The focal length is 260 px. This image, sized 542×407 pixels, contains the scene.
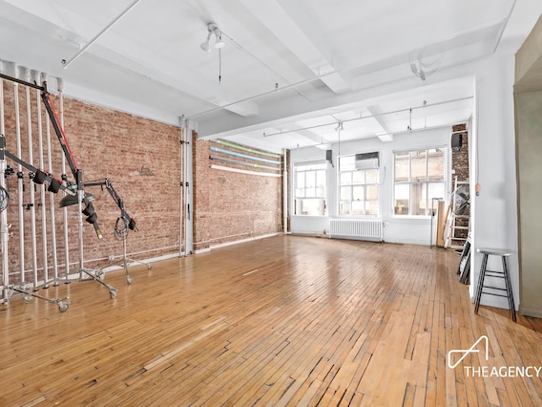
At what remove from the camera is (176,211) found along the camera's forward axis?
6832mm

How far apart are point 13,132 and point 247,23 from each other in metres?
4.18

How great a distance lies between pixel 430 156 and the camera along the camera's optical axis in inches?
334

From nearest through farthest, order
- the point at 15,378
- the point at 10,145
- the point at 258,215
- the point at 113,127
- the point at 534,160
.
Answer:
the point at 15,378, the point at 534,160, the point at 10,145, the point at 113,127, the point at 258,215

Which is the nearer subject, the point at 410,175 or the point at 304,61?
the point at 304,61

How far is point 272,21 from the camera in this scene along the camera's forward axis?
2958 mm

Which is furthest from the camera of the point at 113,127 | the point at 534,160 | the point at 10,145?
the point at 113,127

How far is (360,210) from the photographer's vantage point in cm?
975

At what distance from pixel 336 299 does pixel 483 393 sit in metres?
1.94

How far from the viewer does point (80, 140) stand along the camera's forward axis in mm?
5035

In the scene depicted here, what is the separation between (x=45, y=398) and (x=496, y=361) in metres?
3.68

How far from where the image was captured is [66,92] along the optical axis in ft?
15.7

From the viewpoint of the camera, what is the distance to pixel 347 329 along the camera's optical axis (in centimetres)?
294

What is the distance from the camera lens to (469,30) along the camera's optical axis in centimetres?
329

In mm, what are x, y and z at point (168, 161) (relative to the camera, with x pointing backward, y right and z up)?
(-6642, -2621, 1058)

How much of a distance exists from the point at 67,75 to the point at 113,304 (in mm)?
3964

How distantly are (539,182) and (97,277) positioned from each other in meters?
6.71

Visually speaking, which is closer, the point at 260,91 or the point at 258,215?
the point at 260,91

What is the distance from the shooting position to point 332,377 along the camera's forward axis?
213 cm

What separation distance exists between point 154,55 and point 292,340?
169 inches

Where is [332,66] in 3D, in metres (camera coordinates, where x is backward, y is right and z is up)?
(-3.91, 0.91, 2.03)

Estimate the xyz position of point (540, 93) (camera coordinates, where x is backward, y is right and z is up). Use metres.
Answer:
(-3.29, 3.31, 1.36)
